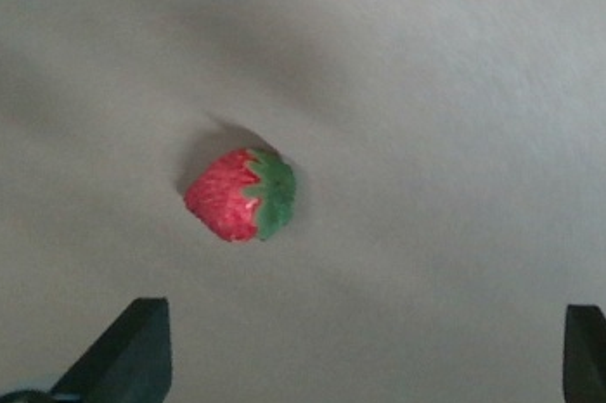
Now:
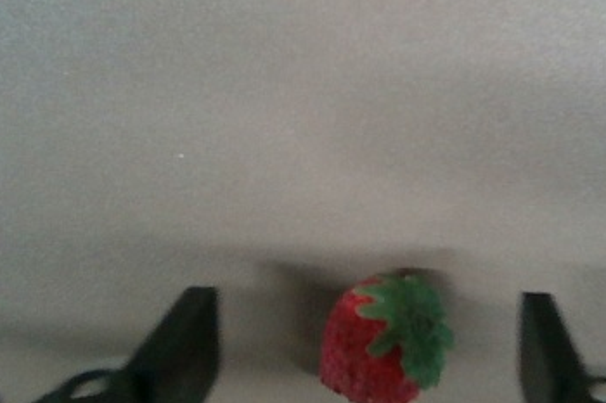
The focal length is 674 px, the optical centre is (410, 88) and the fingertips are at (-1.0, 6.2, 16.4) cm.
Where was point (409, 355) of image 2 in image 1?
[262, 209]
